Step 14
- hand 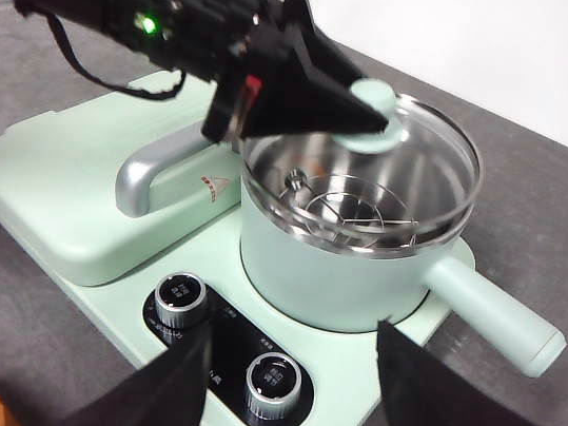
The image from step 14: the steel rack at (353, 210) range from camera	36.4 centimetres
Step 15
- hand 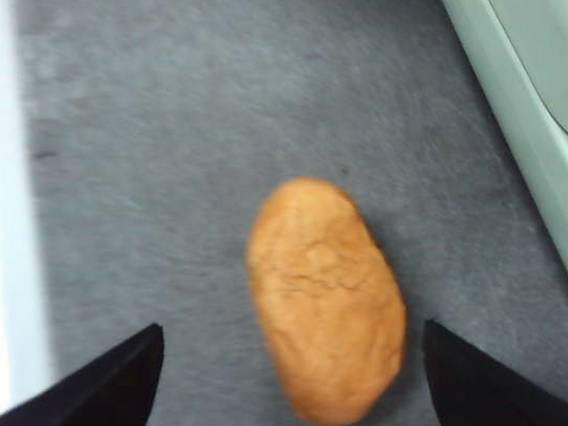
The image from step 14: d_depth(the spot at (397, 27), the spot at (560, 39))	12.7 centimetres
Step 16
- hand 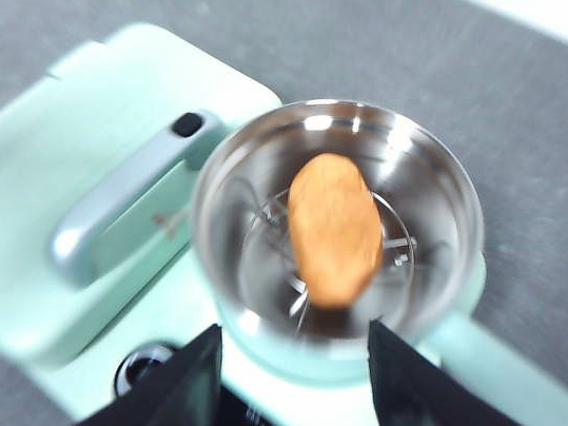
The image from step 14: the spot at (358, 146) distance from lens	28.9 centimetres
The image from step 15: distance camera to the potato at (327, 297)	16.0 centimetres
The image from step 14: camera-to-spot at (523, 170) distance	56.2 centimetres
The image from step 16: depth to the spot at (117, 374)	28.0 centimetres
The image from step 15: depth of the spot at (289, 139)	23.0 centimetres
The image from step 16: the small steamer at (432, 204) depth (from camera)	26.7 centimetres
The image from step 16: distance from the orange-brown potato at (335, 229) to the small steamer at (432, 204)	6.2 centimetres
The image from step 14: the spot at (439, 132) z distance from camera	33.9 centimetres
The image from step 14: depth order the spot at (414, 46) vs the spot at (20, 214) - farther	The spot at (414, 46)
